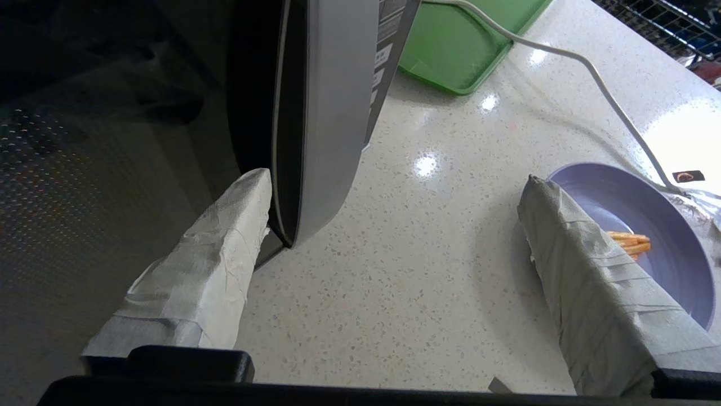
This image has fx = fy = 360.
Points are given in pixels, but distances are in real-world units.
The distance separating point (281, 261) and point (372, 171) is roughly 11.8 centimetres.
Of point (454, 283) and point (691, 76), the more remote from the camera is point (691, 76).
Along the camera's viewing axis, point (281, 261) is 28.9 centimetres out.
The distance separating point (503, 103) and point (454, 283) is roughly 22.3 centimetres.
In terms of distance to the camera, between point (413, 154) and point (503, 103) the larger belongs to point (503, 103).
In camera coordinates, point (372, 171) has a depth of 34.1 centimetres.
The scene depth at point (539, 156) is 39.5 centimetres.
